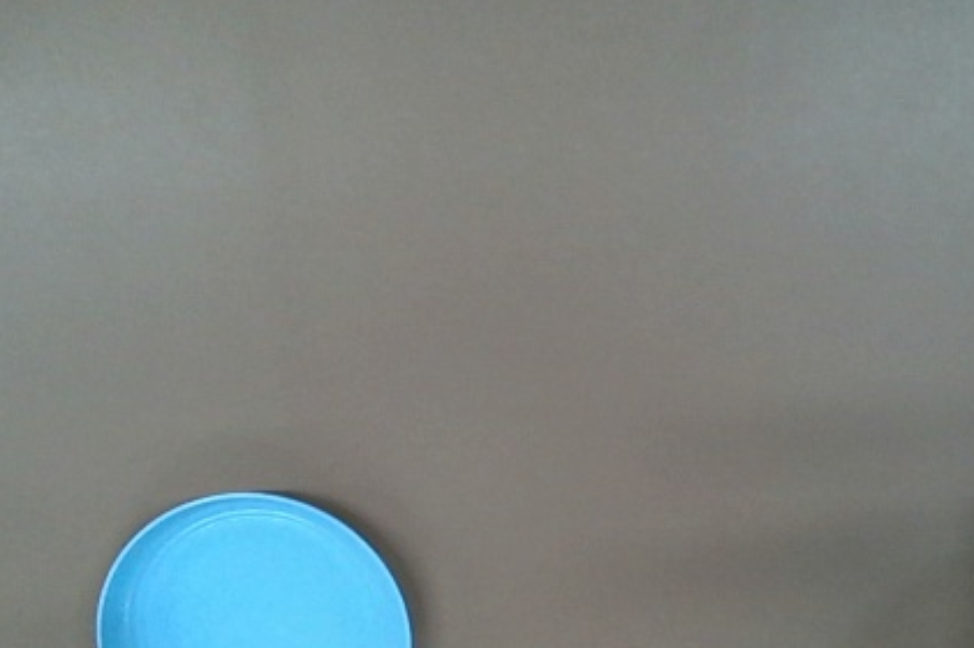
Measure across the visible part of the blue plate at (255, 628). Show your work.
Real span ~ 20.0 cm
Opposite edges: (98, 637), (410, 637)
Apparent span = 410 - 98 = 312 px
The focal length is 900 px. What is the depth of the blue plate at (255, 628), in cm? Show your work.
Distance = focal length * real span / apparent span = 900 * 20.0 / 312 = 57.7 cm
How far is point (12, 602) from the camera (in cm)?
58.0
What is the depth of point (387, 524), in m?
0.57
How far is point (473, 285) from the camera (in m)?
0.54
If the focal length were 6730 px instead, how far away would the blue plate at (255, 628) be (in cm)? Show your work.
Distance = focal length * real span / apparent span = 6730 * 20.0 / 312 = 431.4 cm
